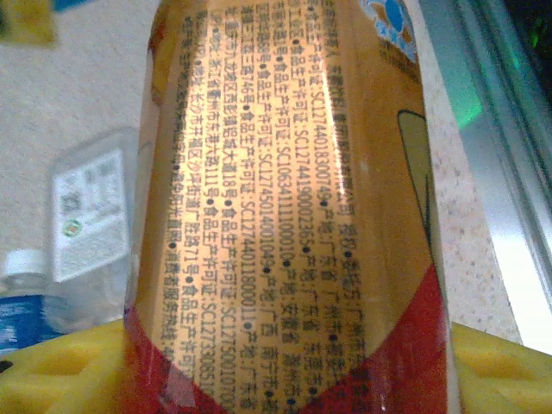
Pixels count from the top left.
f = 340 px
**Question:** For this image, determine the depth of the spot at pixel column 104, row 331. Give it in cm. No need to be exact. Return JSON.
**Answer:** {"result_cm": 7}

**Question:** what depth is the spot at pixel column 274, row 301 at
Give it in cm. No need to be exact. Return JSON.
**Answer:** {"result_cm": 5}

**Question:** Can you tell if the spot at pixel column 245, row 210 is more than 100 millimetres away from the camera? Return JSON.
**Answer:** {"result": false}

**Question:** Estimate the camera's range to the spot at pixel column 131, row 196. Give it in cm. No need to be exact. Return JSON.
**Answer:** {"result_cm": 23}

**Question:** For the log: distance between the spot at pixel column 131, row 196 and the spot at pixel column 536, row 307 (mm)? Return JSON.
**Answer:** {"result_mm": 248}

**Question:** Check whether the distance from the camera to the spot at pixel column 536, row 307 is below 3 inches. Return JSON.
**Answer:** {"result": false}

